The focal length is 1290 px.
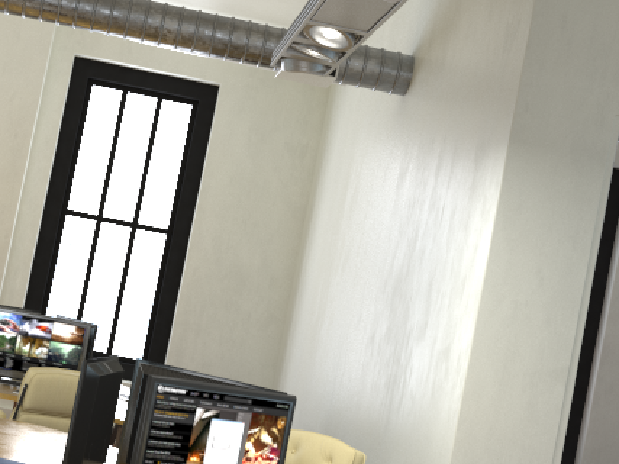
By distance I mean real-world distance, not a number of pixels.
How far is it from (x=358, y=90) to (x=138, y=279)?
10052 millimetres

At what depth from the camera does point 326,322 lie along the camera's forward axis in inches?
443

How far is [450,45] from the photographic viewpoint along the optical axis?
8784 millimetres

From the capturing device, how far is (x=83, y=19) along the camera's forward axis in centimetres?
947

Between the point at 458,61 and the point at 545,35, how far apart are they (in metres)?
1.44

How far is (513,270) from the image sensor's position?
6966 mm

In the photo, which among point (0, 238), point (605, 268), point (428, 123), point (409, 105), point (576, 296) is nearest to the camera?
point (576, 296)

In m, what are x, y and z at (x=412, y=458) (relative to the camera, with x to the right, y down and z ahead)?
(0.59, 1.32, 7.60)

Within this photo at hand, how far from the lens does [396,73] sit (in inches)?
385

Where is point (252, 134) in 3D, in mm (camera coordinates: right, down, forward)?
(-616, -1046, 13759)

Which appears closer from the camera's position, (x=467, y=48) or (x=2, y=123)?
(x=467, y=48)

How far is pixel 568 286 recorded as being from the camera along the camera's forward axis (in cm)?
701

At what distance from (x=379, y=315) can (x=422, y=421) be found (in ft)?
5.86

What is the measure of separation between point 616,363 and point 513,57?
7763 mm

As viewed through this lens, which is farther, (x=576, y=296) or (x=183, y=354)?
(x=183, y=354)

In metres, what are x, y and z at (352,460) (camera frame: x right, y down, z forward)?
(0.22, 1.22, 6.92)

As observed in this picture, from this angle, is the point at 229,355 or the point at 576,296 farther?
the point at 229,355

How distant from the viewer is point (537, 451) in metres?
6.95

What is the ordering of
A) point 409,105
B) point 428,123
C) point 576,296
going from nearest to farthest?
point 576,296 < point 428,123 < point 409,105

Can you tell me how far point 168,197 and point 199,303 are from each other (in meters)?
8.13

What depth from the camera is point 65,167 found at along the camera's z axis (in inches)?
536

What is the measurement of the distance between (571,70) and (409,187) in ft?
7.38

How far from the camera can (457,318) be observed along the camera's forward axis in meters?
7.27
